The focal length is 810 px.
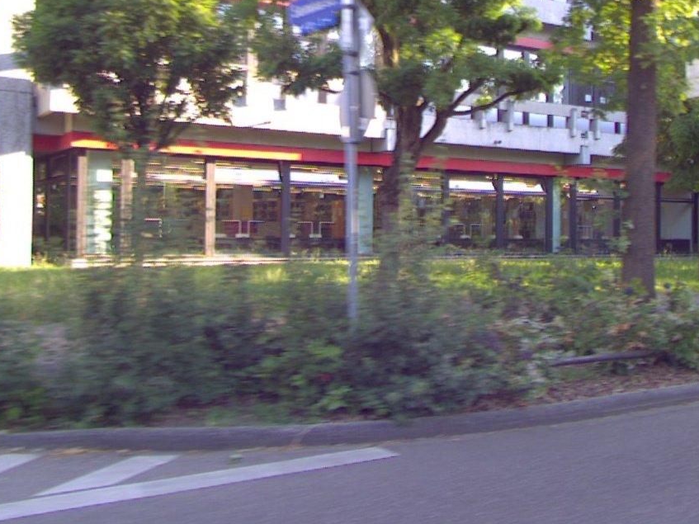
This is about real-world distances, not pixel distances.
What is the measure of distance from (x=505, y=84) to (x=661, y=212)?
23.2 metres

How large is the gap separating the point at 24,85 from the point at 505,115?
49.4 feet

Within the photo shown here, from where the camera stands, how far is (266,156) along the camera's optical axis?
23.4 metres

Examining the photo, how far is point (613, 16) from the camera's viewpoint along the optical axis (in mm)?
9406

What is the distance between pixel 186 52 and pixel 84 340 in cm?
612

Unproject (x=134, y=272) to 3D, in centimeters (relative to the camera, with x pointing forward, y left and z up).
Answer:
(584, 156, -8)

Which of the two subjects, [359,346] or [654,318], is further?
[654,318]

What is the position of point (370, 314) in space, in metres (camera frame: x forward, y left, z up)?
(6.45, -0.16, -0.39)

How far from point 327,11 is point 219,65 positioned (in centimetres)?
719

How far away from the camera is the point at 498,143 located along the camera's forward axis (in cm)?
2779

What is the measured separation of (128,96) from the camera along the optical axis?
12.0 metres

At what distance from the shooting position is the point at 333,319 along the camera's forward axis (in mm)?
6691

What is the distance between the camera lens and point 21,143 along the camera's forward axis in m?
19.4

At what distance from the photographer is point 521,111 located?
28.4m

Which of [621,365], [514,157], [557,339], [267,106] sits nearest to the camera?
[621,365]

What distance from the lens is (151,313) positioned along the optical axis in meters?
6.26

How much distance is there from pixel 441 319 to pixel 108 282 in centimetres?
268

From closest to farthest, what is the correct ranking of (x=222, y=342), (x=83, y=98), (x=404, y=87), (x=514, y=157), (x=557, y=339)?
(x=222, y=342) → (x=557, y=339) → (x=83, y=98) → (x=404, y=87) → (x=514, y=157)

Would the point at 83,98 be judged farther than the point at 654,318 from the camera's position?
Yes

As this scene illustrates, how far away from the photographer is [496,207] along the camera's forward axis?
28246mm

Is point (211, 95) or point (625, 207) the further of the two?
point (211, 95)

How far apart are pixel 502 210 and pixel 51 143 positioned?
17534 millimetres

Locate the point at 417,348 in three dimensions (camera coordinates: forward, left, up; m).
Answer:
(6.24, -0.51, -0.62)
